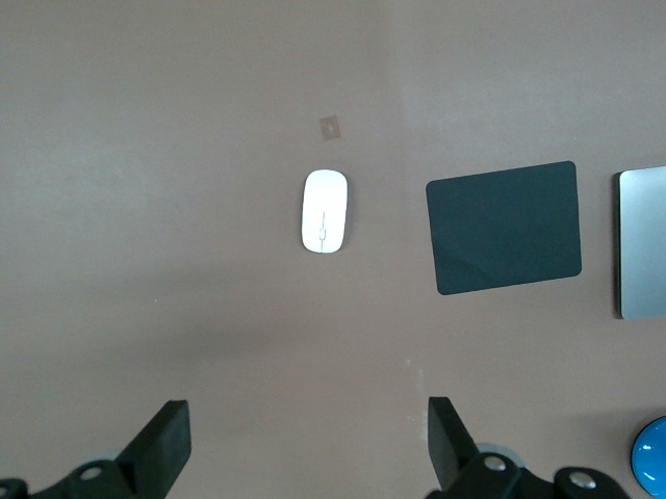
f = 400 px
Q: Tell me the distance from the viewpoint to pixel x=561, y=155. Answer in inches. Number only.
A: 21.5
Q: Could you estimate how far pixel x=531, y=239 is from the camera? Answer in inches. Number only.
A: 22.2
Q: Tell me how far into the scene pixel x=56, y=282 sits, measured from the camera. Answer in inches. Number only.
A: 22.8
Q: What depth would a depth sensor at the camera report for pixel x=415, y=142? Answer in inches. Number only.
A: 21.5
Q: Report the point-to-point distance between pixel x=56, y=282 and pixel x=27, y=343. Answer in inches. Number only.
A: 4.2
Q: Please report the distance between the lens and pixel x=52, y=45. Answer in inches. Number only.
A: 20.8
